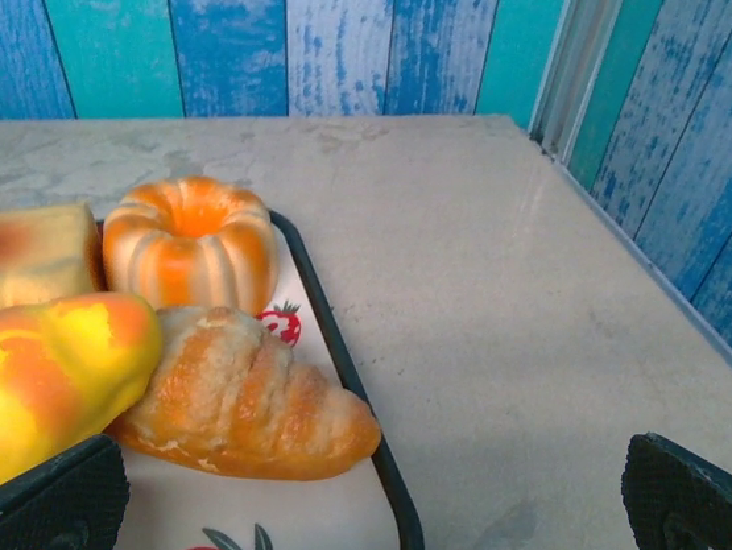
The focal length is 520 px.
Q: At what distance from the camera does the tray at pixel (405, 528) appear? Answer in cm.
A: 18.9
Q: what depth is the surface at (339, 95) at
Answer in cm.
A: 49.9
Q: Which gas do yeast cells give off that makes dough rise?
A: Carbon dioxide
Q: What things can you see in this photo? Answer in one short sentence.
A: I can see several bread-like items on a dark-rimmed tray, a pale tabletop, blue and teal plank-patterned walls, and two dark gripper fingers.
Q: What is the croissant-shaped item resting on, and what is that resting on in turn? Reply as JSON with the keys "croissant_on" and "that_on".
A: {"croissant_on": "tray", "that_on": "pale tabletop"}
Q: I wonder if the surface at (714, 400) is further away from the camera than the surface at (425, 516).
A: Yes
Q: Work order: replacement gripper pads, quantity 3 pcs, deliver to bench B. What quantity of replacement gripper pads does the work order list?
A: The work order lists 3 pcs of replacement gripper pads.
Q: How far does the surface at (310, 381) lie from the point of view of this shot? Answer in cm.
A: 20.2
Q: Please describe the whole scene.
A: A tray with a dark rim sits at the left of a pale, slightly marked surface, holding several pieces that look like bread or pastries. Behind and to the right are walls with a weathered blue and teal plank pattern. The dark tips of a gripper show at the lower left and lower right.
